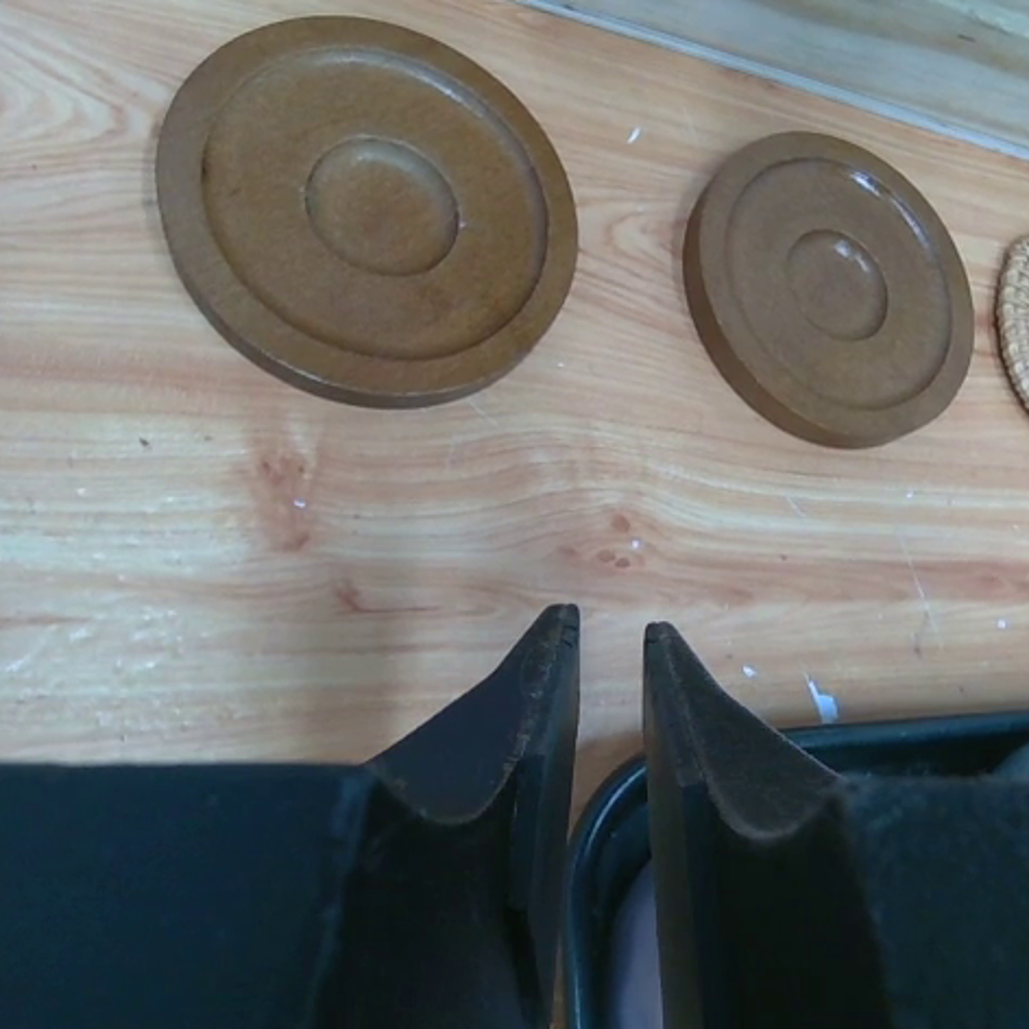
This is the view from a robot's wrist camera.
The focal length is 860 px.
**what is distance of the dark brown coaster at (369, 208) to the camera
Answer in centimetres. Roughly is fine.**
23 cm.

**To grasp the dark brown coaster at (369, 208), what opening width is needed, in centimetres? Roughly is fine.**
11 cm.

